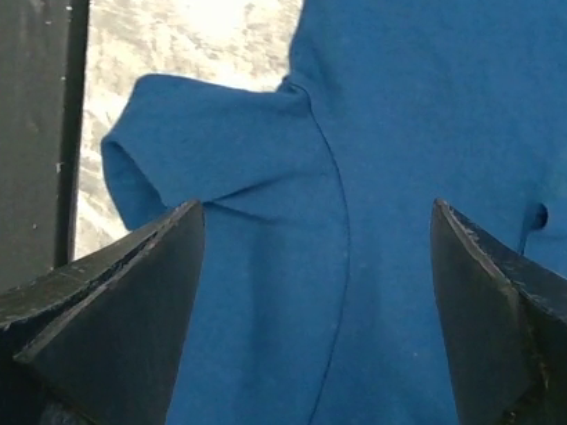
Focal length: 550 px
Figure out the distance from the fingertips to the t-shirt seen at (458, 53). Answer in mm.
104 mm.
